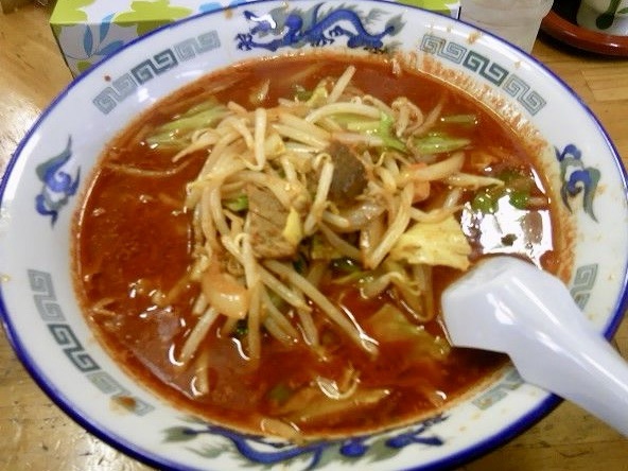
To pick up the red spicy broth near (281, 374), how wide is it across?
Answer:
15.6 cm
